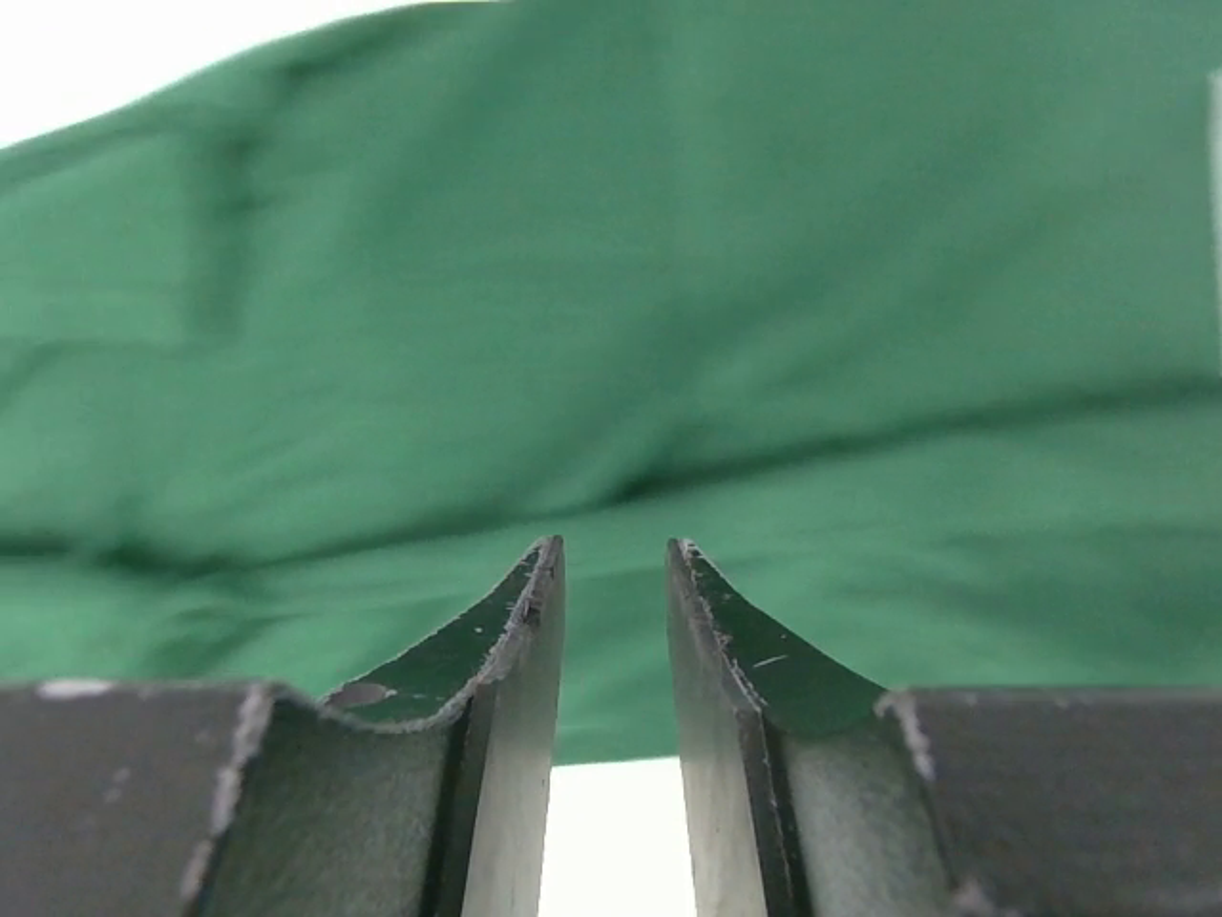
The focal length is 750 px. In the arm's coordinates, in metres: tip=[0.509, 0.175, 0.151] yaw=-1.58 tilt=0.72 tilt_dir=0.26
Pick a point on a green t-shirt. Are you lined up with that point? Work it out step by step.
Green t-shirt: pixel (611, 287)
Spot straight below the gripper: (698, 441)
Error right in the image ≈ -0.032 m
Error up in the image ≈ 0.055 m
Image right, in the arm's axes = (cos(yaw), sin(yaw)) = (cos(-1.58), sin(-1.58)) = (-0.009, -1.000)
Image up, in the arm's axes = (-sin(yaw), cos(yaw)) = (1.000, -0.009)
Move = error right · image right + error up · image up = -0.032 · (-0.009, -1.000) + 0.055 · (1.000, -0.009) = (0.055, 0.032) m
Target = tip + move = (0.509, 0.175) + (0.055, 0.032) = (0.564, 0.207) m
Distance to move = √(0.055² + 0.032²) = 0.064 m
Lined up (within 0.02 m)? 0.064 ≥ 0.02, so no
